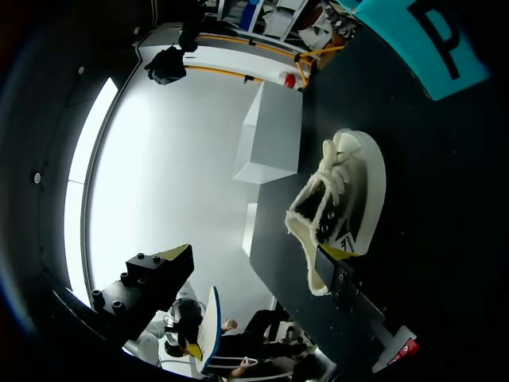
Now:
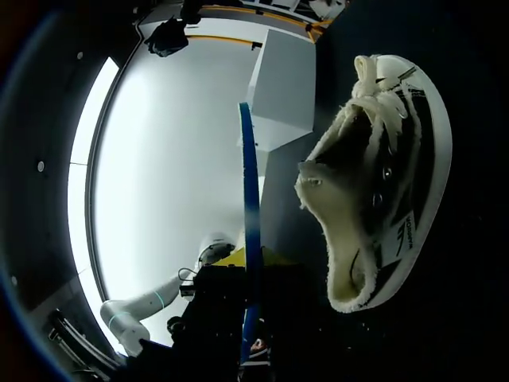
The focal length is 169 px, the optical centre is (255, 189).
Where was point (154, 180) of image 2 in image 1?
[149, 203]
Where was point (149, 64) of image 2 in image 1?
[148, 88]
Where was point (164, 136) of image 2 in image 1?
[159, 162]
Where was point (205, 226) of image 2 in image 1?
[198, 249]
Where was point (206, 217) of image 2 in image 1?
[198, 241]
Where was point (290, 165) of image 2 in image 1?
[278, 198]
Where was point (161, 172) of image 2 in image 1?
[156, 196]
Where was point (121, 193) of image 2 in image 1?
[116, 214]
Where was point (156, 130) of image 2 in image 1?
[152, 155]
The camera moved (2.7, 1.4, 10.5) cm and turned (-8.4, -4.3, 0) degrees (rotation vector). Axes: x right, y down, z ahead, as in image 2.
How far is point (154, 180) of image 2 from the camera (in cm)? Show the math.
Same point in image 1: (149, 203)
Lens distortion: too large to triangulate
Depth by eye ≈ 142.6 cm
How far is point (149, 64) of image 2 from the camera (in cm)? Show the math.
Same point in image 1: (148, 88)
Lens distortion: too large to triangulate
Depth by eye ≈ 127.3 cm
